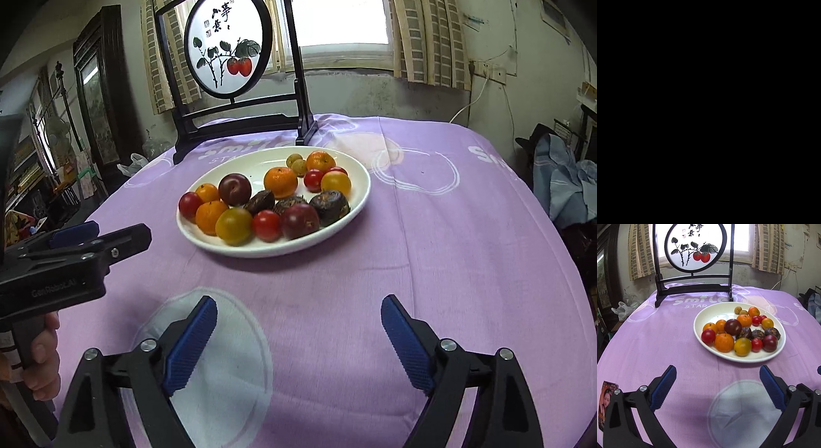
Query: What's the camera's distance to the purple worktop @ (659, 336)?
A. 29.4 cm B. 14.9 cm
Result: A
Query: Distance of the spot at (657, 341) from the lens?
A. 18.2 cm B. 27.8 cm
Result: B
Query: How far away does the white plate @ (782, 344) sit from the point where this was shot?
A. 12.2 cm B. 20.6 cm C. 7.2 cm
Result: B
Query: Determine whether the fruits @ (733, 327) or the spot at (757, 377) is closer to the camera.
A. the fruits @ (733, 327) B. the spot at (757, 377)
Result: B
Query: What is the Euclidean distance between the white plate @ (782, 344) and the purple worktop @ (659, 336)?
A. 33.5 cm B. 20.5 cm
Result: A
